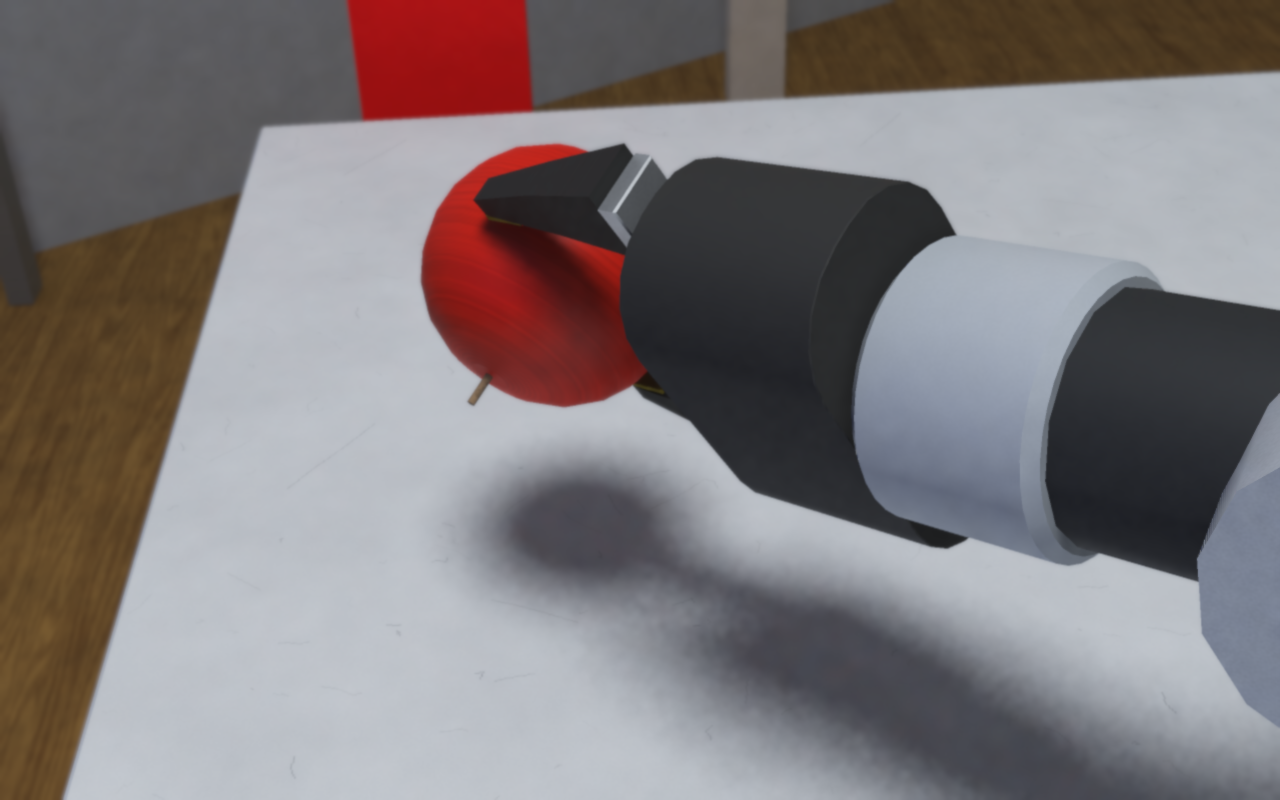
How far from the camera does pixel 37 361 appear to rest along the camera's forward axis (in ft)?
7.783

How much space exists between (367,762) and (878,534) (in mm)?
200

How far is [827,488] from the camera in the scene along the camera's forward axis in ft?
1.307

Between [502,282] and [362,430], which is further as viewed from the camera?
[362,430]

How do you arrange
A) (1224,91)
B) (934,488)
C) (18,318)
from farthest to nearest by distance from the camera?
(18,318) → (1224,91) → (934,488)

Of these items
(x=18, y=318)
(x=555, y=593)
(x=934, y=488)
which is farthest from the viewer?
(x=18, y=318)

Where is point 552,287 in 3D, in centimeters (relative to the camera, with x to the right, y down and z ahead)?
(-2.4, -3.1, 43.5)

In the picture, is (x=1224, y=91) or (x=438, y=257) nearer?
(x=438, y=257)

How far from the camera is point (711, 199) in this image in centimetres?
37.3

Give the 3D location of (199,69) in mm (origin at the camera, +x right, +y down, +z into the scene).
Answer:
(-747, -560, 2681)

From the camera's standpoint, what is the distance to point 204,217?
275.2cm

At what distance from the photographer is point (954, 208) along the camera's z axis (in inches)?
30.67

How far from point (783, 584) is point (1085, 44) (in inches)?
118.52

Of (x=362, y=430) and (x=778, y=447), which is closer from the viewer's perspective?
(x=778, y=447)

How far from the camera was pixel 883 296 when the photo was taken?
0.359m

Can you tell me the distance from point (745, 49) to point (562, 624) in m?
2.586

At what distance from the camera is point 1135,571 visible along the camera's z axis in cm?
55.0

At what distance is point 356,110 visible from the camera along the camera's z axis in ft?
9.482

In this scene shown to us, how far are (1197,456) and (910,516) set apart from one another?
78 mm

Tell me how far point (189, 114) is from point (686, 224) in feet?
8.212

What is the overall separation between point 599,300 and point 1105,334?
0.508ft

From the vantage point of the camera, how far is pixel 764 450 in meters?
0.399

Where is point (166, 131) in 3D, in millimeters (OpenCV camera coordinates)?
(-808, -458, 2697)
